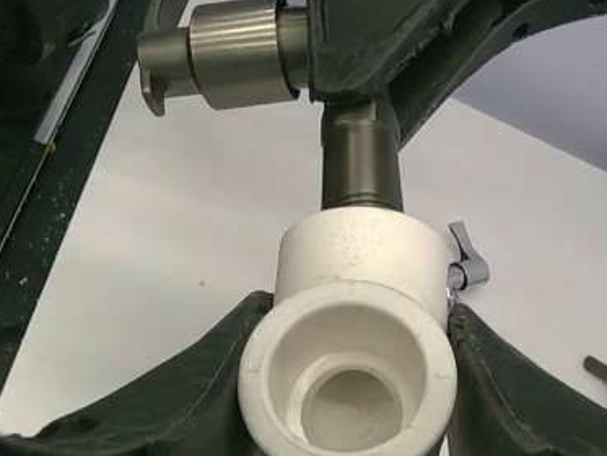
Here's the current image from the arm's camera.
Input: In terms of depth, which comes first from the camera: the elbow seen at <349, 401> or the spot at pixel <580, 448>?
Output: the spot at pixel <580, 448>
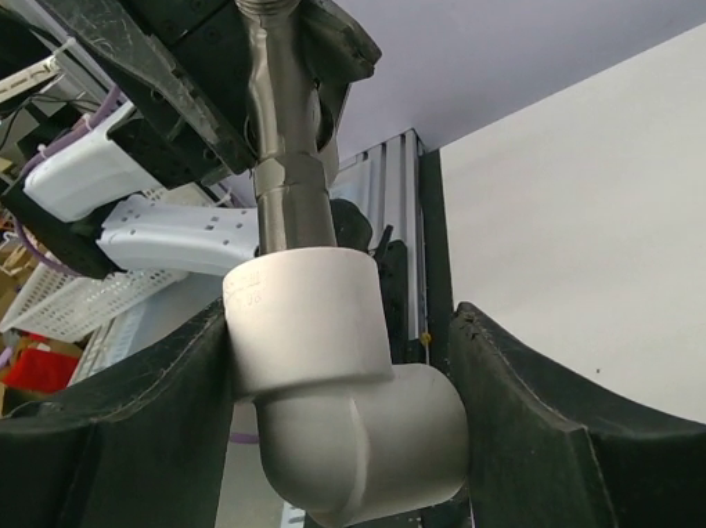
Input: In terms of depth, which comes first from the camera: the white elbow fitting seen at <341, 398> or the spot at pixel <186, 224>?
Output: the white elbow fitting seen at <341, 398>
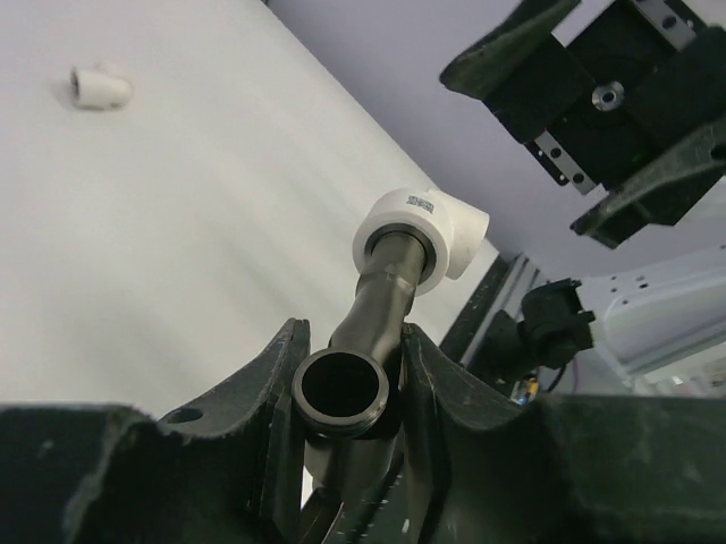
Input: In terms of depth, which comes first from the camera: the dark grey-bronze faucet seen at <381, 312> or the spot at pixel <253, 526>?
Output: the spot at pixel <253, 526>
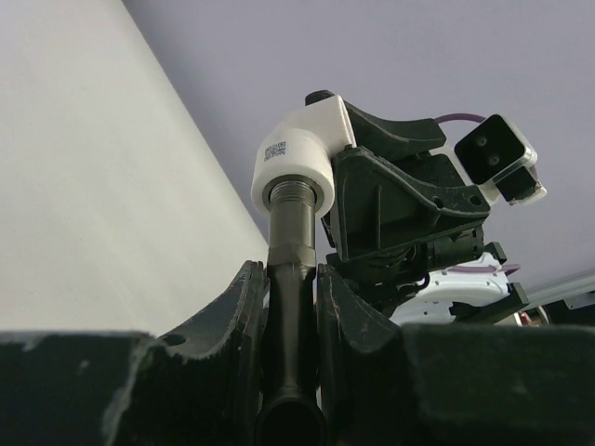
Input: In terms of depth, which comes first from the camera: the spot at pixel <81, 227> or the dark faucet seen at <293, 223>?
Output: the dark faucet seen at <293, 223>
